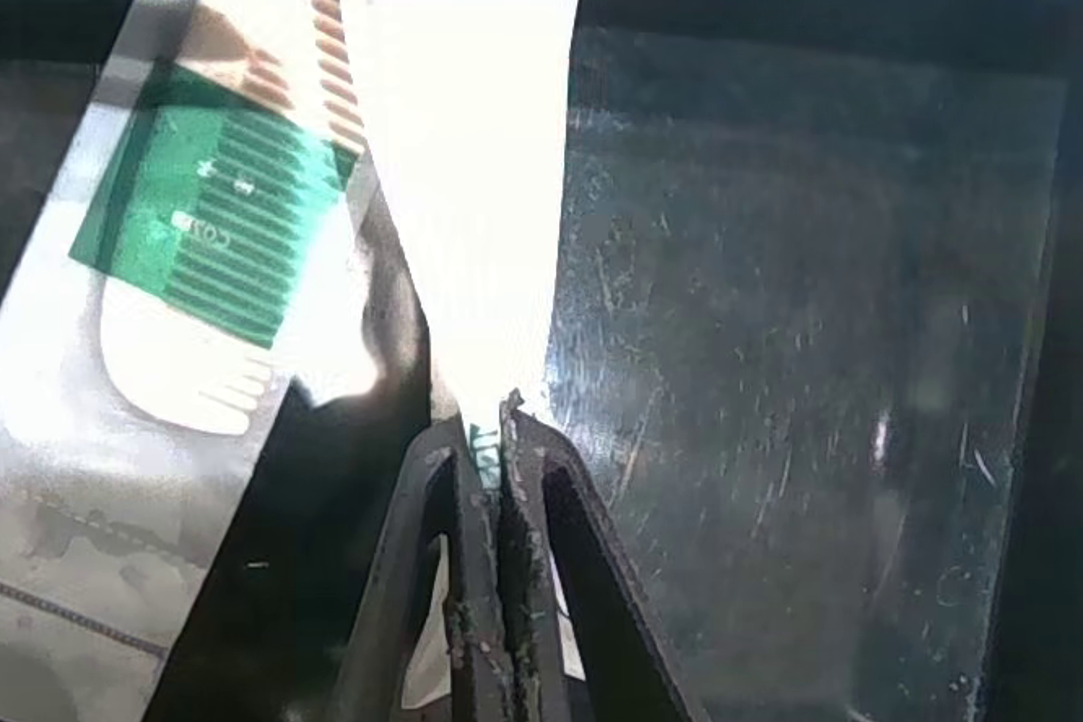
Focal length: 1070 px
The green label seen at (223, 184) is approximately 28mm in width.
